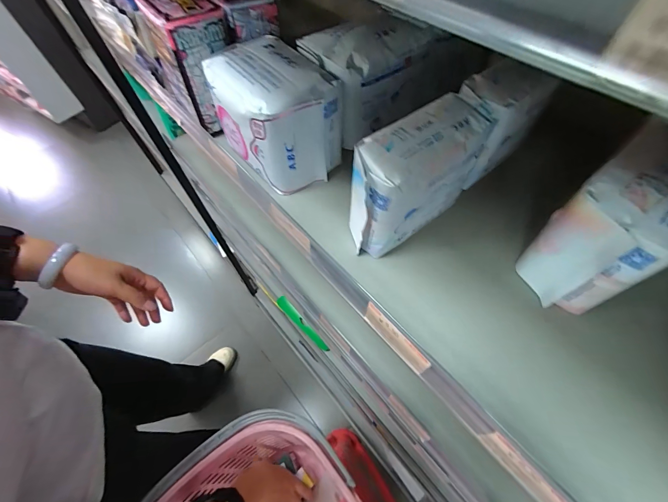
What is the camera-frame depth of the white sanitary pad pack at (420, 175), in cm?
22.1
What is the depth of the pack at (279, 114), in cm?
27.2
